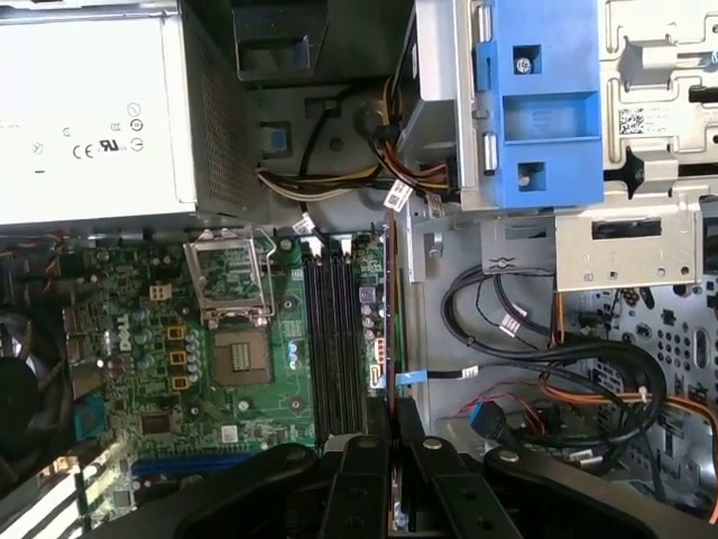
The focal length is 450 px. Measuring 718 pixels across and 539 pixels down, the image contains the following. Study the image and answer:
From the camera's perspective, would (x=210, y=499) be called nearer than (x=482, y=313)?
Yes

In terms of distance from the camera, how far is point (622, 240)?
179 mm

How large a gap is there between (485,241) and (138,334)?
251mm

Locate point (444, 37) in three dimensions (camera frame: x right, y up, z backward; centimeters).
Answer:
(3.3, 9.2, -17.2)

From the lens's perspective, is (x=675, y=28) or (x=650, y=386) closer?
(x=675, y=28)

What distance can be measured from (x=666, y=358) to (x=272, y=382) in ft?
0.851

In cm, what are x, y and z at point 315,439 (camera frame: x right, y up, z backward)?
(-3.2, -12.2, -32.7)

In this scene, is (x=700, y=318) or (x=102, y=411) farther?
(x=102, y=411)

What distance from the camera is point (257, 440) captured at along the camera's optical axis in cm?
33.1

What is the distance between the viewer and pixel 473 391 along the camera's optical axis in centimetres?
34.7

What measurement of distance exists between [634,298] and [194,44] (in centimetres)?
29.6

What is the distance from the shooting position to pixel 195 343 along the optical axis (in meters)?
0.324

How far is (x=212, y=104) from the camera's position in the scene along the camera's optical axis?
20.6 cm

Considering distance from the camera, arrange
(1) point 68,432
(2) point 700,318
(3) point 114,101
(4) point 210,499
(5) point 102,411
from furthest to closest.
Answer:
1. (5) point 102,411
2. (1) point 68,432
3. (2) point 700,318
4. (3) point 114,101
5. (4) point 210,499

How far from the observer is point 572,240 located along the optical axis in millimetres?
179

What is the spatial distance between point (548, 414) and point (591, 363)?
67 millimetres

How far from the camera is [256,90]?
0.320 metres

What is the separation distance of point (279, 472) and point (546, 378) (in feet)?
0.918

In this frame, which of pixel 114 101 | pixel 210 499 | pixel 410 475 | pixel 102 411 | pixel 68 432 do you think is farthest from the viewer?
pixel 102 411

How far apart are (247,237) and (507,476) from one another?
234mm

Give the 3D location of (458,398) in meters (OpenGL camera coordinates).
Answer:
(0.078, -0.097, -0.348)

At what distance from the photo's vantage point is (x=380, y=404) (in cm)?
15.8

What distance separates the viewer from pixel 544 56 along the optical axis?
6.45 inches
